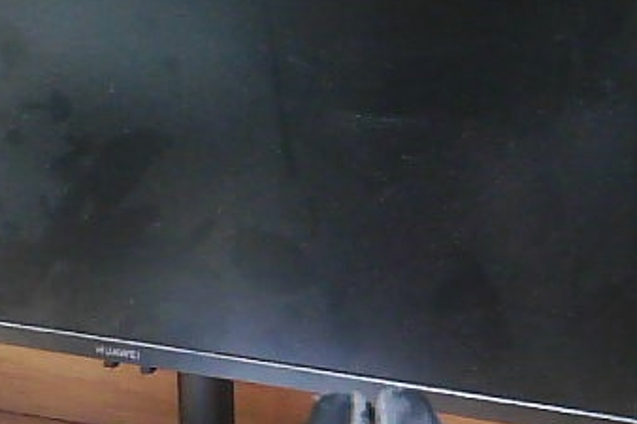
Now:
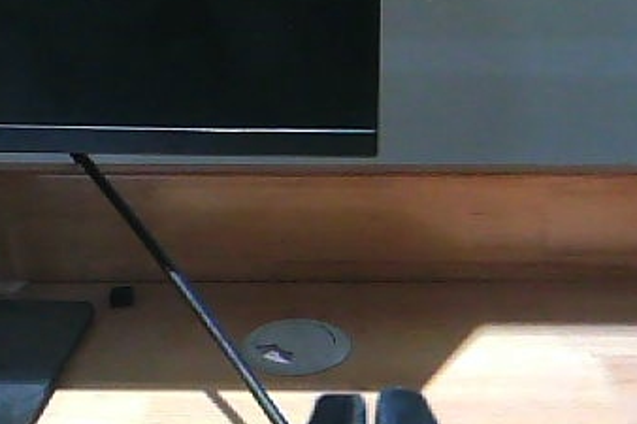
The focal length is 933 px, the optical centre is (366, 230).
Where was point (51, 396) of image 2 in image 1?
out of view
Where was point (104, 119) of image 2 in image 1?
[382, 374]
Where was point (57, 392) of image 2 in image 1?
out of view
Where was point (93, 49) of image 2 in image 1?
[382, 312]
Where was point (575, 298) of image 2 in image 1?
out of view
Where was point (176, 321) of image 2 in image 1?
out of view
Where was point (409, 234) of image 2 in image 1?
out of view
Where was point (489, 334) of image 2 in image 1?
out of view
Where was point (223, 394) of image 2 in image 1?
out of view
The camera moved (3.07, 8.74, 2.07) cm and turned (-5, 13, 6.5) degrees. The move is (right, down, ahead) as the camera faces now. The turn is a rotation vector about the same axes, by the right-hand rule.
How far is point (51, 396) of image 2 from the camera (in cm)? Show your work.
Match in image 1: out of view, so can't triangulate
Depth ≈ 52.7 cm
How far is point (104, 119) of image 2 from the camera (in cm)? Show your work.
Match in image 1: (382, 374)
Lens distortion: small
Corrected for the turn = (382, 374) rotated by (5, -13, -6.5) degrees = (181, 303)
Shift in y = 303 - 119 = 184 px
Pixels from centre = 303 - 230 = 73 px
Depth = (focal length × move down - pixels from centre × move ahead) / shift = (933 × 8.74 - 73 × 2.07) / 184 = (8154.42 - 151.11) / 184 = 8003.31 / 184 = 43.5 cm
